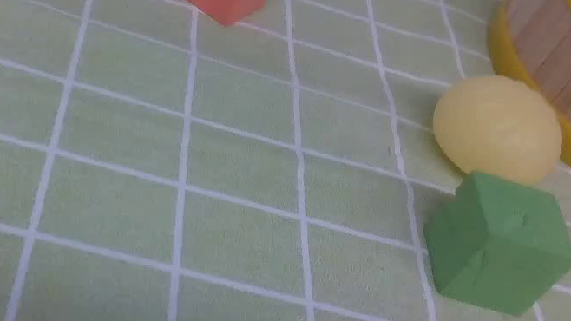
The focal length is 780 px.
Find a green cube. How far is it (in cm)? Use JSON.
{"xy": [496, 232], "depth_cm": 26.8}
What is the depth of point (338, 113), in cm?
34.4
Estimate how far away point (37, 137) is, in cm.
27.3
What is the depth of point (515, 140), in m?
0.325
